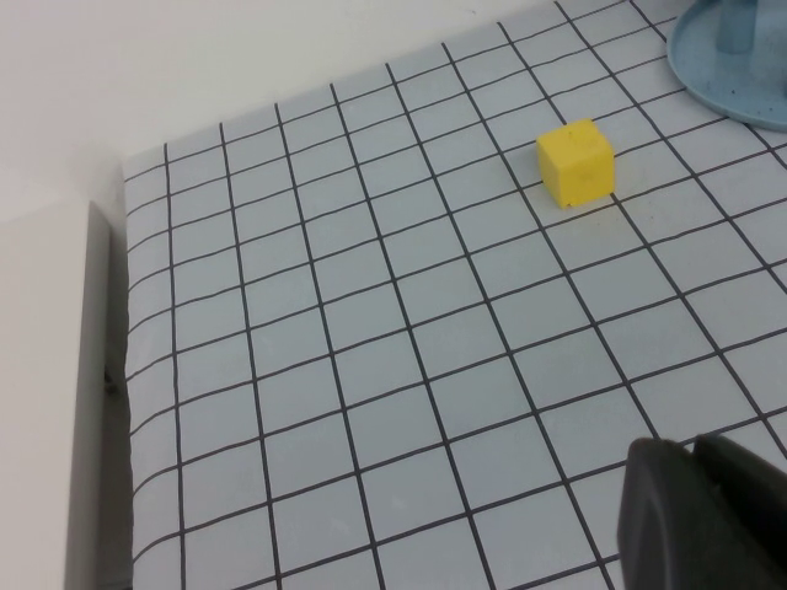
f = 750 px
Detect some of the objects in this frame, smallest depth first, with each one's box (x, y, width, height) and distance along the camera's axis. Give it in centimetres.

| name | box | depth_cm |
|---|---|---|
| yellow cube | [536, 119, 79, 89] | 45.1 |
| blue round plate | [668, 0, 119, 132] | 53.0 |

